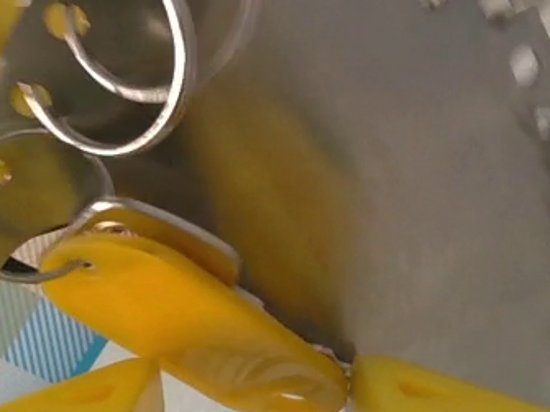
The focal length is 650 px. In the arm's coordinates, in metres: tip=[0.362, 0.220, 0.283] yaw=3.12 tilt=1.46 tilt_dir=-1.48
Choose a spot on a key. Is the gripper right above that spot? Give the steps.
Key: pixel (202, 325)
Going straight down, the gripper lands at: (253, 389)
Offset right in the image ~ 0.005 m (measured parallel to the ground, though from here the point appears left of the landing spot)
Offset up in the image ~ -0.001 m
Image right, in the arm's axes = (cos(yaw), sin(yaw)) = (cos(3.12), sin(3.12)) = (-1.000, 0.022)
Image up, in the arm's axes = (-sin(yaw), cos(yaw)) = (-0.022, -1.000)
Move = offset right * image right + offset up * image up = 0.005 * (-1.000, 0.022) + (-0.001) * (-0.022, -1.000) = (-0.005, 0.001) m
Goal = tip + move = (0.362, 0.220) + (-0.005, 0.001) = (0.357, 0.221) m
Length of the move = sqrt((-0.005)**2 + 0.001**2) = 0.005 m
Lined up (within 0.02 m)? 0.005 < 0.02, so yes
